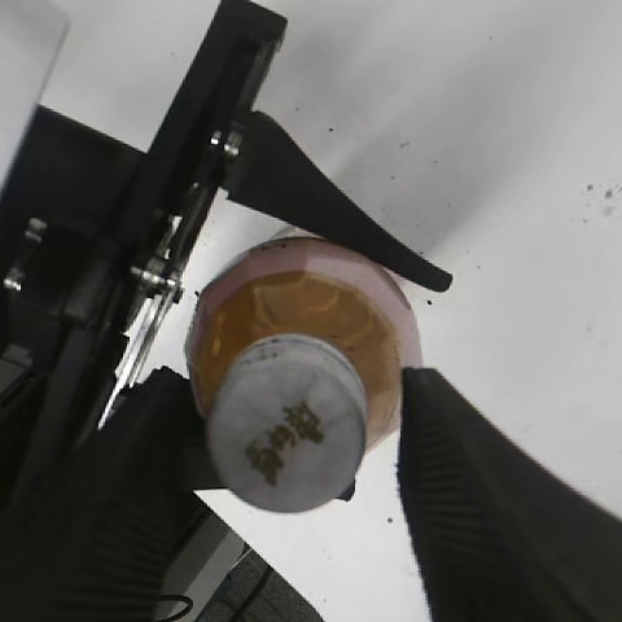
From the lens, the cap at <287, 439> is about 0.108 meters away.
